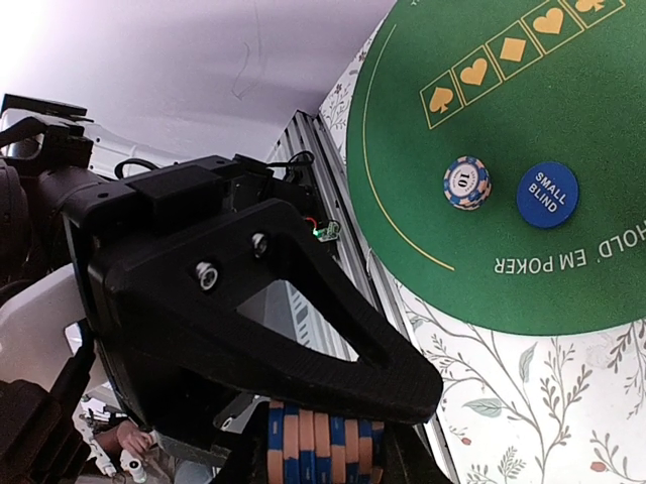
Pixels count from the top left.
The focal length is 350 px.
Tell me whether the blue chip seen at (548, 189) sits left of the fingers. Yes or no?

No

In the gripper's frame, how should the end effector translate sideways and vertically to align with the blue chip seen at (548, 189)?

Right by 6.1 in; up by 1.3 in

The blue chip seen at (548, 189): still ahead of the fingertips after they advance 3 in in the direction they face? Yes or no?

Yes

